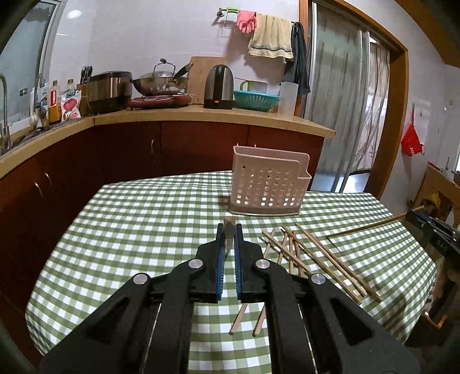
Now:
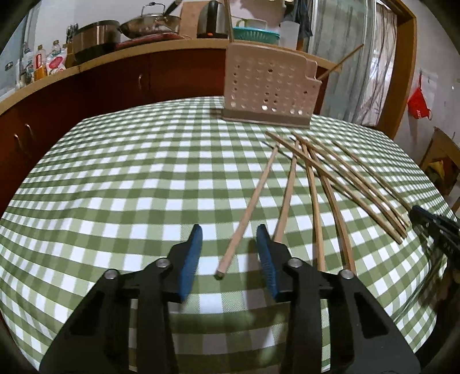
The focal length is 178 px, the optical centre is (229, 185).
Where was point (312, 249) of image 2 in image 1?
hidden
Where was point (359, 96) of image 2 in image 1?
[354, 143]
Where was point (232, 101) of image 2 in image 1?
[238, 199]
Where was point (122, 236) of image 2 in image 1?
hidden
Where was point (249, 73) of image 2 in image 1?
[252, 178]
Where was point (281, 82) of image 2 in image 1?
[277, 184]
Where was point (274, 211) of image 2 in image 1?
hidden
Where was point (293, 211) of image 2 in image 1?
hidden
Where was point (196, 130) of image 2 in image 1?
[209, 225]
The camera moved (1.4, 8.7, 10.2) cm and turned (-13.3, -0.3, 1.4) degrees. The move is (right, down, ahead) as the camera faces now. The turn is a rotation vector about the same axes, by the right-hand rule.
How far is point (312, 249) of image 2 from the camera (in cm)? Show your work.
In image 1: hidden, so can't triangulate
Depth by eye ≈ 13.0 cm
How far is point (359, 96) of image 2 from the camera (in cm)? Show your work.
In image 1: (354, 143)
Lens distortion: too large to triangulate
Depth by eye ≈ 121.0 cm
